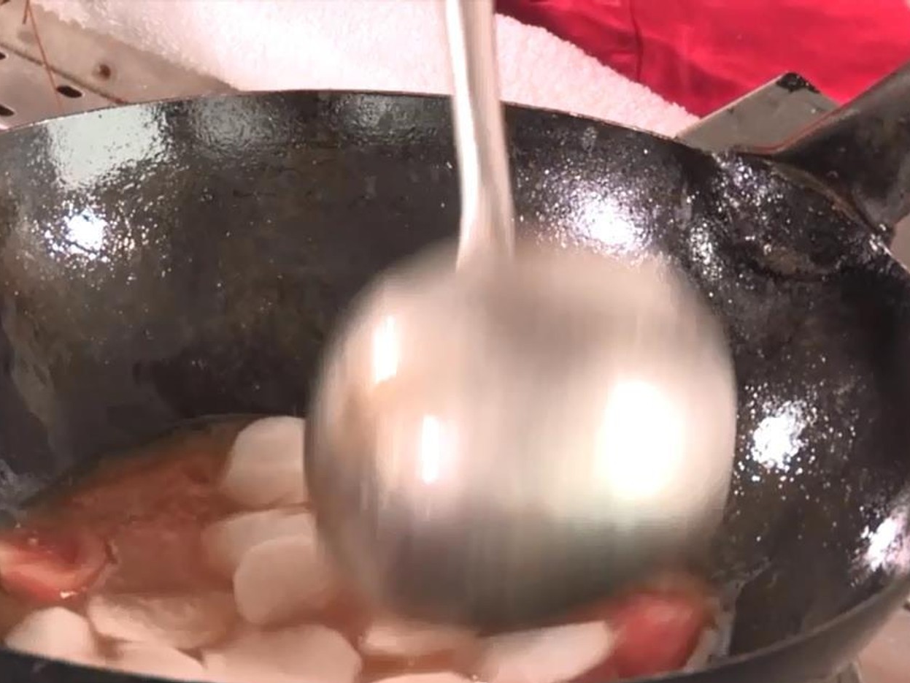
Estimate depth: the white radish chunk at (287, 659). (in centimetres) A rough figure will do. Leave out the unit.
63

